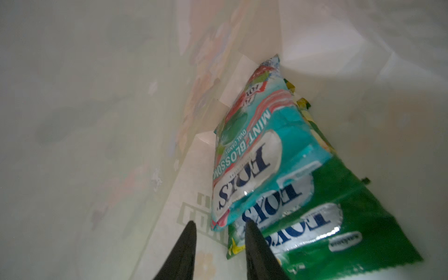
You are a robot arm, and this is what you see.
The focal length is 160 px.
pixel of the glossy teal-red mint pouch	254,150
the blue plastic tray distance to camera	No blue plastic tray in this image
jaw tip to the glossy green pouch seen at 339,230 distance	3 in
